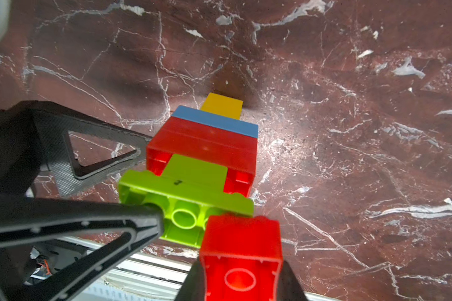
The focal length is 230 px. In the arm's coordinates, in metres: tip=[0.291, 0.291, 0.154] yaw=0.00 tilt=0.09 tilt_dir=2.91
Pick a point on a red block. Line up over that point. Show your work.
Red block: at (241, 250)
Spot straight below the gripper: (241, 270)
Offset right in the image ≈ 0.000 m
Offset up in the image ≈ 0.014 m
Image right, in the arm's axes = (cos(yaw), sin(yaw)) = (cos(0.00), sin(0.00)) = (1.000, 0.000)
Image up, in the arm's axes = (-sin(yaw), cos(yaw)) = (0.000, 1.000)
Move = offset right * image right + offset up * image up = 0.000 * (1.000, 0.000) + 0.014 * (0.000, 1.000) = (0.000, 0.014) m
Target = tip + move = (0.291, 0.291) + (0.000, 0.014) = (0.291, 0.305) m
Distance to move = sqrt(0.000^2 + 0.014^2) = 0.014 m
Lined up to begin with (within 0.02 m)? 0.014 < 0.02, so yes
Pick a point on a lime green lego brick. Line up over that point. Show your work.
Lime green lego brick: at (187, 202)
Spot straight below the gripper: (241, 270)
Offset right in the image ≈ -0.027 m
Offset up in the image ≈ 0.016 m
Image right, in the arm's axes = (cos(yaw), sin(yaw)) = (cos(0.00), sin(0.00)) = (1.000, 0.000)
Image up, in the arm's axes = (-sin(yaw), cos(yaw)) = (0.000, 1.000)
Move = offset right * image right + offset up * image up = -0.027 * (1.000, 0.000) + 0.016 * (0.000, 1.000) = (-0.027, 0.016) m
Target = tip + move = (0.291, 0.291) + (-0.027, 0.016) = (0.264, 0.307) m
Distance to move = sqrt((-0.027)^2 + 0.016^2) = 0.031 m
Lined up to begin with (within 0.02 m)? 0.031 >= 0.02, so no
